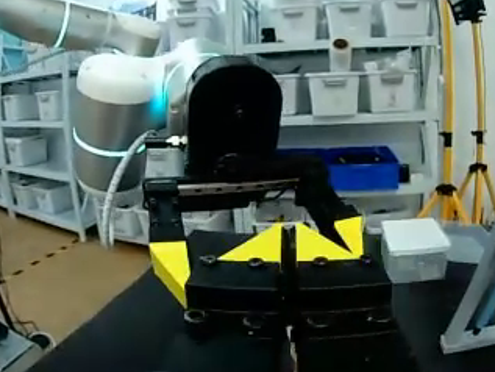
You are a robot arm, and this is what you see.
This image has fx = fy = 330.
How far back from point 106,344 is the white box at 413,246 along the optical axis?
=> Approximately 0.09 metres
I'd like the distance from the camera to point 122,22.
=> Approximately 0.61 metres
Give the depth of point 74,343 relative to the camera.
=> Approximately 0.38 metres
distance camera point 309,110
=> Approximately 1.89 metres
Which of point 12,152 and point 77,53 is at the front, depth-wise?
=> Point 77,53
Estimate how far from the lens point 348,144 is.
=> Approximately 2.27 metres
